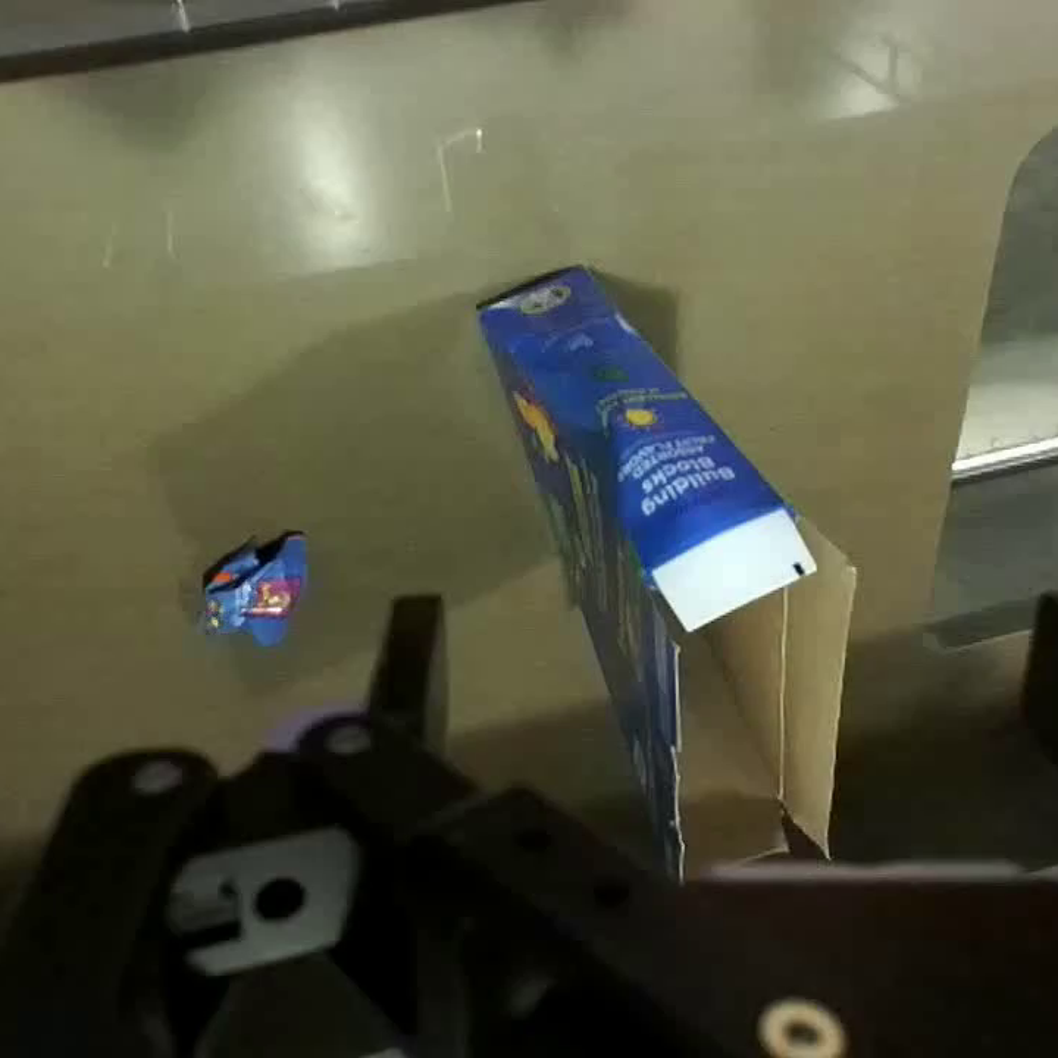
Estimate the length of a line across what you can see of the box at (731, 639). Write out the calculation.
Actual span ≈ 24.1 cm
Opposite edges: (622, 317), (793, 823)
Span in pixels = √((793 − 622)² + (823 − 317)²) = 534 px
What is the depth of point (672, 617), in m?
0.363
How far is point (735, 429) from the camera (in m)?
0.624
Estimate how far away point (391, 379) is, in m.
0.550
